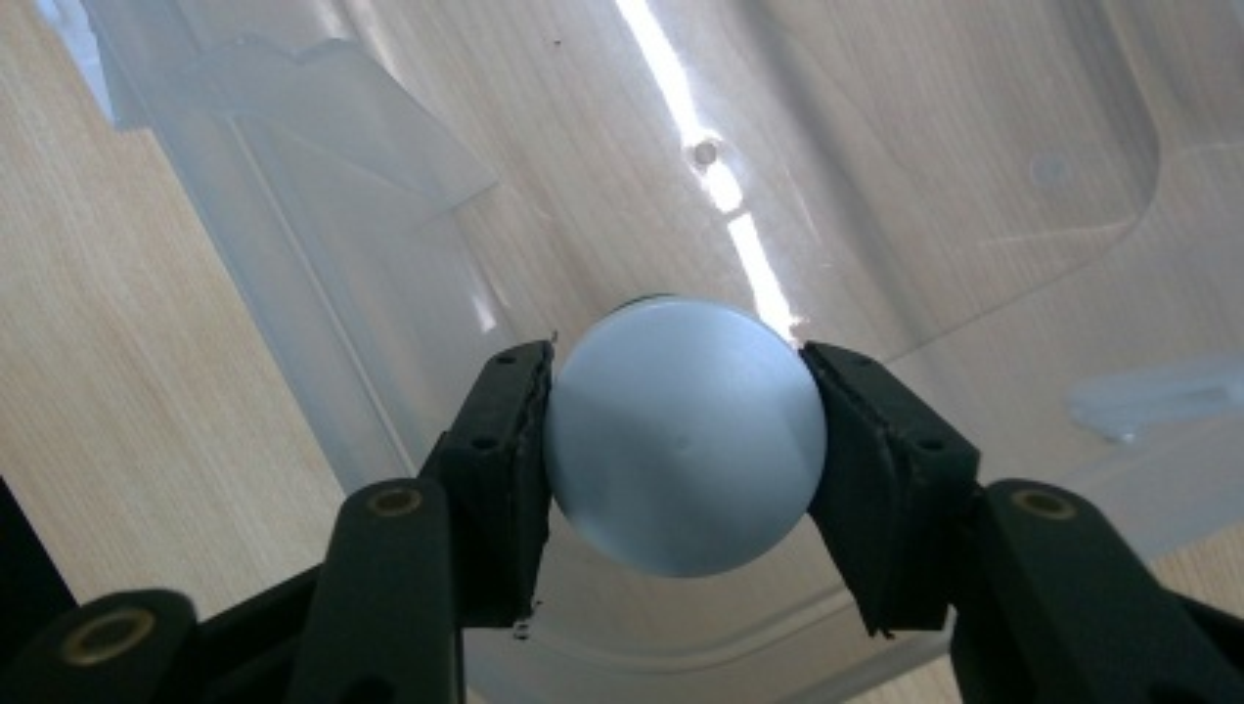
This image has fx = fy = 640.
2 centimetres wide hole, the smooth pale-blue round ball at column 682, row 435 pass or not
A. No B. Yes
A. No
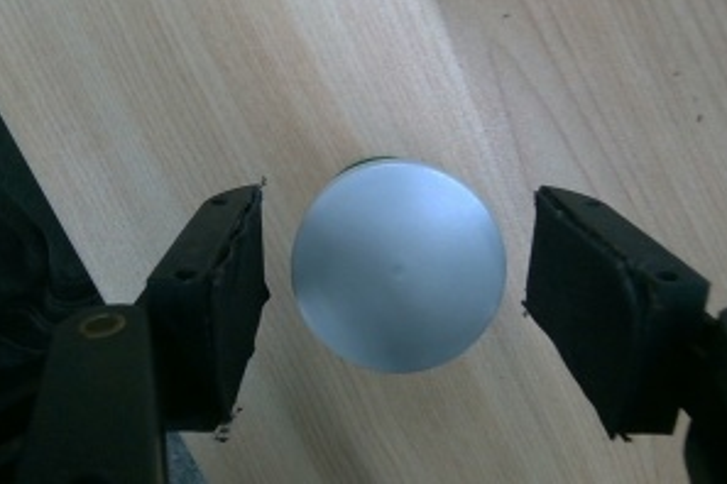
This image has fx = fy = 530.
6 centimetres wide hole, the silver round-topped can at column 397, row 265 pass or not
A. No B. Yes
B. Yes
